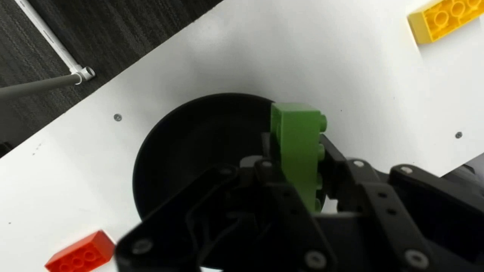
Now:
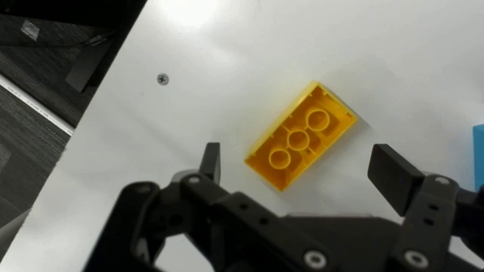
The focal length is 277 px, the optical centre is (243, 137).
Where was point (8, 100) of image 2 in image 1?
out of view
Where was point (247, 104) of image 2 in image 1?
out of view
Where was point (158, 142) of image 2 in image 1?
out of view
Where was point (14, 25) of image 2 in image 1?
out of view
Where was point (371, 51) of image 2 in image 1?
out of view
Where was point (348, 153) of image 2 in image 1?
[461, 41]
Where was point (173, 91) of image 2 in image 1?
out of view
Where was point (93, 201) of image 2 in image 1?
[273, 19]
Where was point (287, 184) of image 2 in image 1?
[435, 40]
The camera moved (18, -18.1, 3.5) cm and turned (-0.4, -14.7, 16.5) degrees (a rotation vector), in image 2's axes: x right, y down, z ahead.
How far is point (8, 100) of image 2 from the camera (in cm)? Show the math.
Same point in image 1: out of view, so can't triangulate
Estimated depth: about 112.5 cm
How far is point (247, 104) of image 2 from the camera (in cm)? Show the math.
Same point in image 1: out of view, so can't triangulate
Estimated depth: about 18.4 cm
